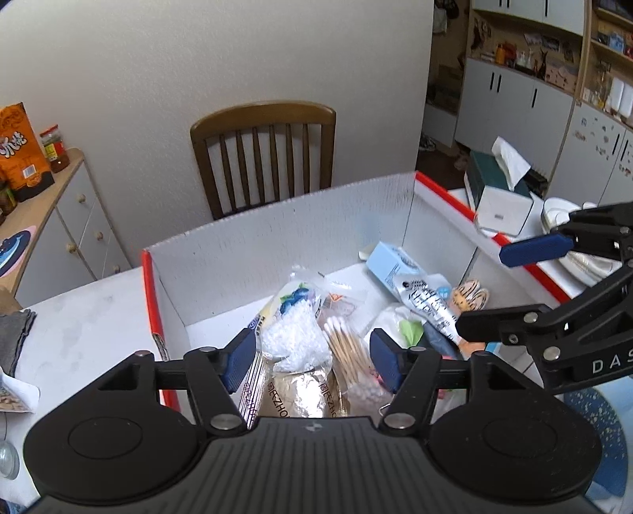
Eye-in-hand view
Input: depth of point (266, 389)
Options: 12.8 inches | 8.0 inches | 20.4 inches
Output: 8.0 inches
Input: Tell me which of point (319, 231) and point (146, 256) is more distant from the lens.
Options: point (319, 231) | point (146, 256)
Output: point (319, 231)
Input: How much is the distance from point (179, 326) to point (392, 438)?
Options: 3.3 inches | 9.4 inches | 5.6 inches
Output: 9.4 inches
